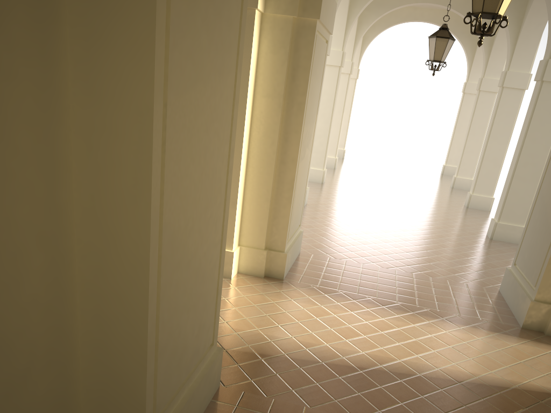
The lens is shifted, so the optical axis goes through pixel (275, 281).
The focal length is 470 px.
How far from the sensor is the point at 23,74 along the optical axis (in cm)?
203

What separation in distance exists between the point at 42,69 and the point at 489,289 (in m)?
7.68

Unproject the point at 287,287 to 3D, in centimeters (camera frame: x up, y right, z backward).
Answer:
(-9, 17, -702)

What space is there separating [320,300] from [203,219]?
12.1 feet

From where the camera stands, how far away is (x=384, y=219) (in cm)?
1191

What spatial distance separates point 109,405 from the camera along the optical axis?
3002mm

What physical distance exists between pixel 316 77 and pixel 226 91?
403 centimetres

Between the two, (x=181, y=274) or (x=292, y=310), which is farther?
(x=292, y=310)

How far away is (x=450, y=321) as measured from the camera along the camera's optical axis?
6.61 metres

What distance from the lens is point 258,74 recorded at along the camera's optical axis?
20.6ft

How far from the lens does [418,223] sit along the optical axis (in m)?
12.0

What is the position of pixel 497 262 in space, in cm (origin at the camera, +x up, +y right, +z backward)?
(40, 455, -966)

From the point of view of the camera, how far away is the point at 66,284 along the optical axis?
8.66 ft

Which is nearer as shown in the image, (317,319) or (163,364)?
(163,364)

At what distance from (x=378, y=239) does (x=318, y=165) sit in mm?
6133

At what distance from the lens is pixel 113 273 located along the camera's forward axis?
2656mm

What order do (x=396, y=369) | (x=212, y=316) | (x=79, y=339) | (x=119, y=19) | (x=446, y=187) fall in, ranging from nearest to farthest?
(x=119, y=19)
(x=79, y=339)
(x=212, y=316)
(x=396, y=369)
(x=446, y=187)

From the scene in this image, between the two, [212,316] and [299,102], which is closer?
[212,316]

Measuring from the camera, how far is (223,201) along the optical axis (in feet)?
12.0

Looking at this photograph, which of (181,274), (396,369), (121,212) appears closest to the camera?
(121,212)

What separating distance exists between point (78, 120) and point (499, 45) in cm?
1801

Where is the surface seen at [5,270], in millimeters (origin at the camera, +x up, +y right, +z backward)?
(50, -1234, -2155)

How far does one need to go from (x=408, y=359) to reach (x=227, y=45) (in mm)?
3895
